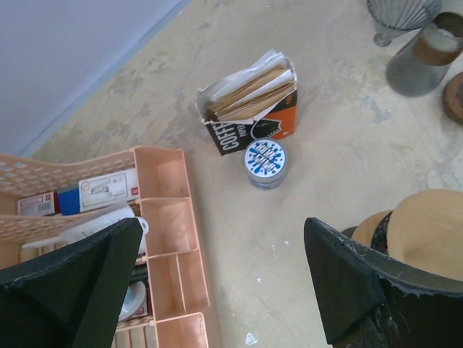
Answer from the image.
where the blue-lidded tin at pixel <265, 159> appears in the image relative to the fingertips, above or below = above
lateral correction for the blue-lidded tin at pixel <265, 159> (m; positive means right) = 0.054
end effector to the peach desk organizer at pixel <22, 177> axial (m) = 0.207
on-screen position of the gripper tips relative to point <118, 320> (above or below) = above
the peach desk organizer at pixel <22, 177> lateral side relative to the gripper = left
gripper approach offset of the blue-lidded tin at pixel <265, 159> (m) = 0.214
